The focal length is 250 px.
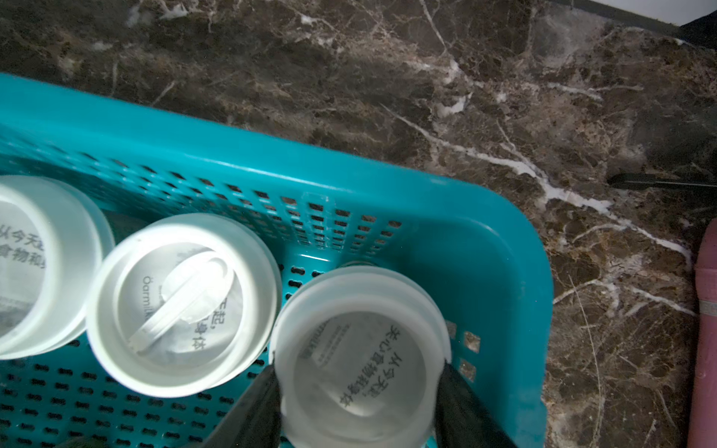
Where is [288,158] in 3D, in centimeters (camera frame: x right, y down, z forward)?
(-2.1, -2.2, 8.2)

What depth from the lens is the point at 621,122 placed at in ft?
0.676

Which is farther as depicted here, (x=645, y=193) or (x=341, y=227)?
(x=645, y=193)

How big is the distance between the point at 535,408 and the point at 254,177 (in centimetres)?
11.9

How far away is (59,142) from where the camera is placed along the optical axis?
3.32 inches

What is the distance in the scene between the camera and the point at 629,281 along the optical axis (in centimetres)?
20.1

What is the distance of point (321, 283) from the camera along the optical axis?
0.306ft

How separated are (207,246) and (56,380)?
17.6cm

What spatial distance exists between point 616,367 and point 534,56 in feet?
0.785

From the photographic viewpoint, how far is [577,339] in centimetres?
19.6

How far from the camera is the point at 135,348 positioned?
0.100 m

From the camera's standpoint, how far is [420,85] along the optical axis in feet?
0.641

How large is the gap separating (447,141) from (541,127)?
79 millimetres

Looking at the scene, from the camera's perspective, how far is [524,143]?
0.199m

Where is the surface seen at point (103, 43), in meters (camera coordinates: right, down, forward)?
(-0.179, -0.124, 0.180)

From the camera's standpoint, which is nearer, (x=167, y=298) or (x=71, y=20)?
(x=167, y=298)

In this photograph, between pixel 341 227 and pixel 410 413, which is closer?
pixel 410 413
